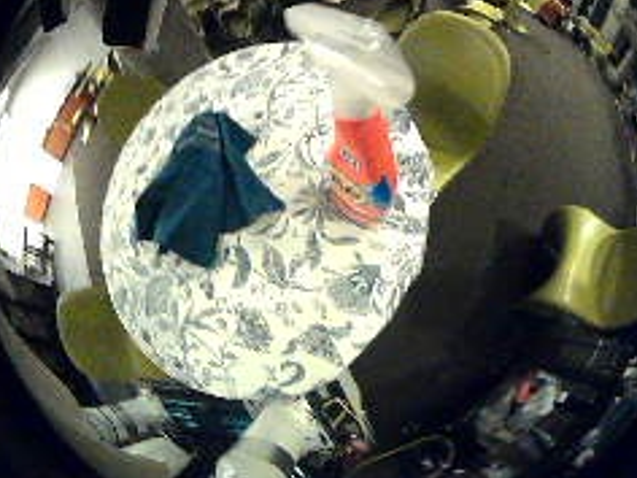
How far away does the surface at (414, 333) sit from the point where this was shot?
100.3cm
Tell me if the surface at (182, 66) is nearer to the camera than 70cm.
No
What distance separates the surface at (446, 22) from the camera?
30.8cm
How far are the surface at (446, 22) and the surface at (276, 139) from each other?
65.2cm
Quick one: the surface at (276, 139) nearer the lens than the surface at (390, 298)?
No
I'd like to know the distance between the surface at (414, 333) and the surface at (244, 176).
111.9cm
